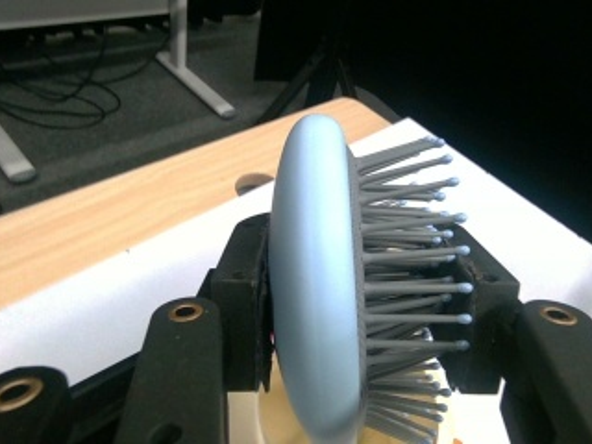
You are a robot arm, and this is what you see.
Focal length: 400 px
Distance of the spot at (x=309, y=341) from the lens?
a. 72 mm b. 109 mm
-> a
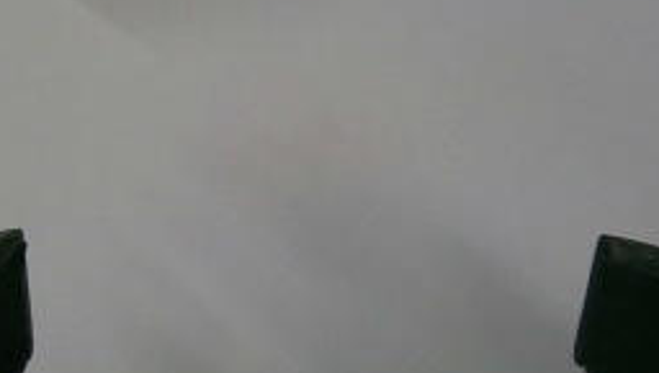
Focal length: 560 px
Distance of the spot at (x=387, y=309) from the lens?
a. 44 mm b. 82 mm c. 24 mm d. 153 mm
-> d
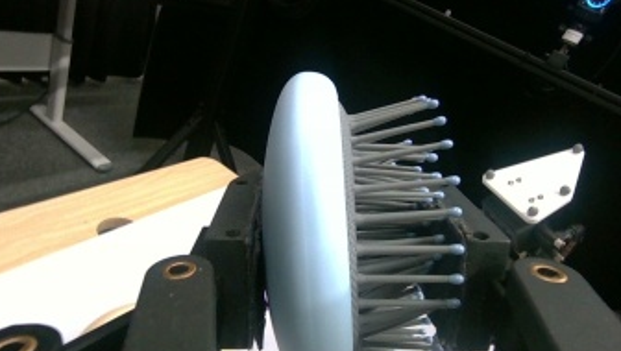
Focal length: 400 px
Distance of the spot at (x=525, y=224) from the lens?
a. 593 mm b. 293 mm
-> b
